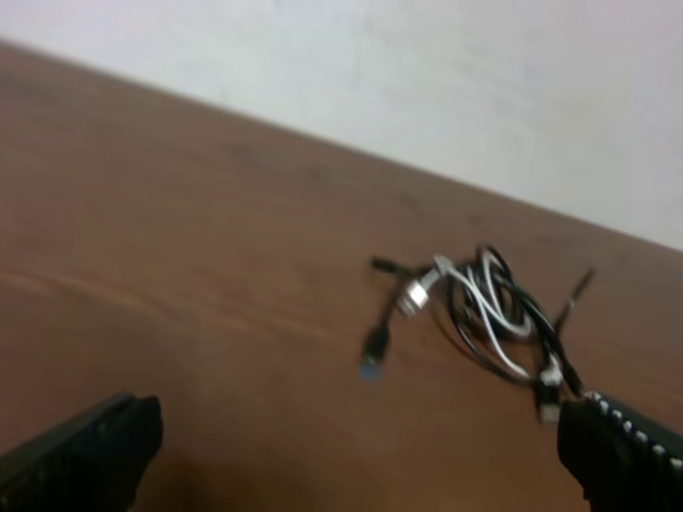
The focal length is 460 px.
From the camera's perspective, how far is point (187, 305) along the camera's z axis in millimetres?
308

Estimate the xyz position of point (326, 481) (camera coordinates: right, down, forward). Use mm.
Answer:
(-8, 120, 245)

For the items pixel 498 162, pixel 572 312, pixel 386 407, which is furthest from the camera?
pixel 498 162

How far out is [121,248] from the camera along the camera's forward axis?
1.084 ft

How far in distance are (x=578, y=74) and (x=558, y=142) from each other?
0.089 metres

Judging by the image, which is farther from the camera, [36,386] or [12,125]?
[12,125]

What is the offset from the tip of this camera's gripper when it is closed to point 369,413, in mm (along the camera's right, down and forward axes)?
(14, 64, 192)

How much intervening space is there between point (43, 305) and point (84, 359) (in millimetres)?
47

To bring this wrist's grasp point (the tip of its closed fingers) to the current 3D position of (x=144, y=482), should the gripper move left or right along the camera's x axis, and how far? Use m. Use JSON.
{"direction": "left", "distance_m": 0.095}

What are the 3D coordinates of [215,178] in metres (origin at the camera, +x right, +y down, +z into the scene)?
(-0.117, -0.073, 0.440)

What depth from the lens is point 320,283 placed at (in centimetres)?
36.9

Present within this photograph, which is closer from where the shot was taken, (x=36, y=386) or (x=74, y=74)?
(x=36, y=386)

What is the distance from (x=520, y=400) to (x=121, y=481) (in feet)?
1.020

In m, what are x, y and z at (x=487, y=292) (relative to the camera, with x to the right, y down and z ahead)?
(0.120, 0.030, 0.375)

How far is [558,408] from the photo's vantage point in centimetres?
34.0

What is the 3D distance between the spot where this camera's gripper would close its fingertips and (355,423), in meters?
0.195

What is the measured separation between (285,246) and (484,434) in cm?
21.1

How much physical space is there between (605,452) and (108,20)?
23.38 inches

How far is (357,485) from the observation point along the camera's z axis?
24.8cm

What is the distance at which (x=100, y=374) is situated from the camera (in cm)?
25.2

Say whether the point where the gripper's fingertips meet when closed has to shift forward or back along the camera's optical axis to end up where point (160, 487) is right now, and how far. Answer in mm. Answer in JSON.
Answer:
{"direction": "forward", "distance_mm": 123}

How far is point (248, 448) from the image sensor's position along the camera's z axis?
24.5cm

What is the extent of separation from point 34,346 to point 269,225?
0.201 metres

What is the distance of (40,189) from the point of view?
351 mm

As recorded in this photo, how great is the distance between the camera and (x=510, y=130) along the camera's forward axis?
59.1 cm

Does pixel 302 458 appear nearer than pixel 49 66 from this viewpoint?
Yes

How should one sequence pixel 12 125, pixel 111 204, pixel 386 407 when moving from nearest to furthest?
pixel 386 407 → pixel 111 204 → pixel 12 125
